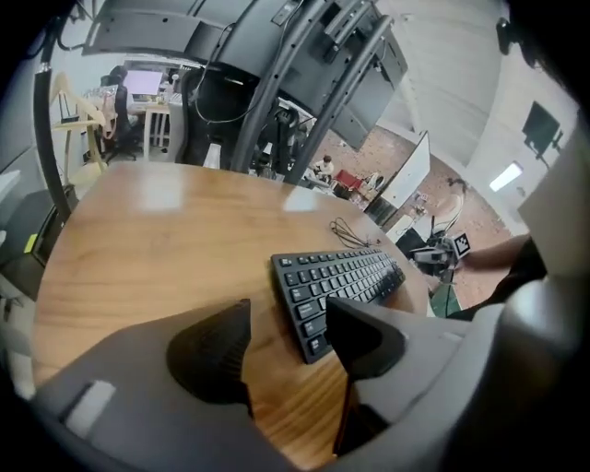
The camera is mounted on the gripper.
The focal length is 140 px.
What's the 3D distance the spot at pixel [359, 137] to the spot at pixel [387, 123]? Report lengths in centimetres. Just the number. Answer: 366.9
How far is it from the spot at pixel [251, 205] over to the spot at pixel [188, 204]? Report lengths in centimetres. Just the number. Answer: 11.8
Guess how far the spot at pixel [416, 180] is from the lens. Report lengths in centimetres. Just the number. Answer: 142.4
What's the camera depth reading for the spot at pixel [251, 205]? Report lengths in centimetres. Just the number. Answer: 27.6
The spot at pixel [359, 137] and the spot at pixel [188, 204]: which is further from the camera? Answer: spot at pixel [359, 137]
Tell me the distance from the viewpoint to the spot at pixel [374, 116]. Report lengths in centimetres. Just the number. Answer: 53.1
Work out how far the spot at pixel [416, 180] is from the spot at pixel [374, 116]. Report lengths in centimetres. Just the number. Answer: 152.0
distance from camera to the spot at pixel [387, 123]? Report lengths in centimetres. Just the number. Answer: 254.7
